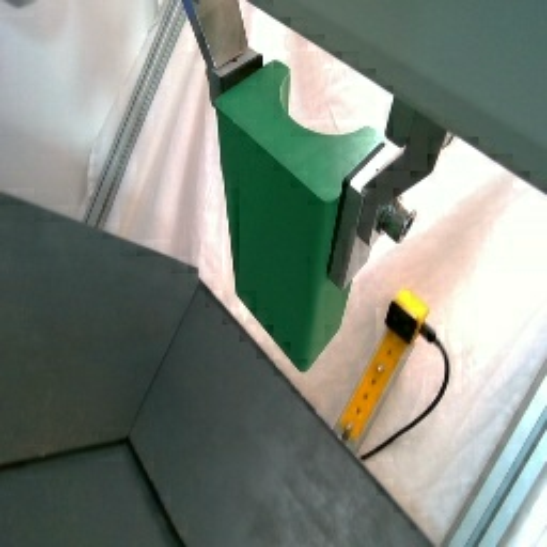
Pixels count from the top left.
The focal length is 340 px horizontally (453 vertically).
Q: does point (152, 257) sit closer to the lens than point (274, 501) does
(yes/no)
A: no
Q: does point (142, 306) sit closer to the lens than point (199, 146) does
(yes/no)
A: yes
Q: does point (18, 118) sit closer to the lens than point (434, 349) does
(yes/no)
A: no
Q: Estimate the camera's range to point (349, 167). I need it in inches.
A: roughly 4.4 in
